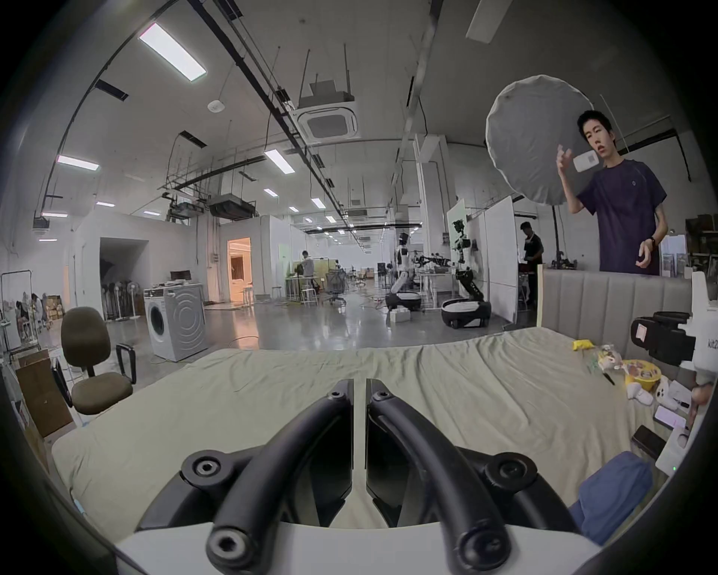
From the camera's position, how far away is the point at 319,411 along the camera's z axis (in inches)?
3.04

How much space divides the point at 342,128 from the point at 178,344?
3.860m

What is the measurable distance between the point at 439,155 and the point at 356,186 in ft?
11.259

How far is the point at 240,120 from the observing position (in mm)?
3793

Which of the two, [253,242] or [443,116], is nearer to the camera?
[443,116]

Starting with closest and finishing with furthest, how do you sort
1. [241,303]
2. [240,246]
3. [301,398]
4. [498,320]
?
[301,398] → [498,320] → [241,303] → [240,246]

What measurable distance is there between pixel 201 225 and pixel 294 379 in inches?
316.05

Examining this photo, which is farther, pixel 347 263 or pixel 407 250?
pixel 347 263

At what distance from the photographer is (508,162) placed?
0.931 meters

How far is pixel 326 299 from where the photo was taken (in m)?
6.044

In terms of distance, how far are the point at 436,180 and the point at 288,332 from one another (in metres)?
5.846

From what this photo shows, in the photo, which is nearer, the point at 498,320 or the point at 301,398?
the point at 301,398

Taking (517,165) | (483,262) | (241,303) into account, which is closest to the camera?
(517,165)

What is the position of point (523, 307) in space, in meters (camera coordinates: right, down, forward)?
(3.340, 0.381, 3.487)

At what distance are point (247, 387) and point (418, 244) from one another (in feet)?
24.322

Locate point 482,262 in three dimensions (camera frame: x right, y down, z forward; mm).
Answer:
(2246, -477, 3465)

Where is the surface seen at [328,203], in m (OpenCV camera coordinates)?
(-1.181, -3.285, 7.747)

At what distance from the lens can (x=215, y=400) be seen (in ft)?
1.803

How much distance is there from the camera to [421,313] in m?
3.896

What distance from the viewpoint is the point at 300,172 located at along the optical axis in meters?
6.364

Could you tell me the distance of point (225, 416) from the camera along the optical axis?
1.555 feet

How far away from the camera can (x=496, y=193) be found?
6.995m

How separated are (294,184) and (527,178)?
298.76 inches
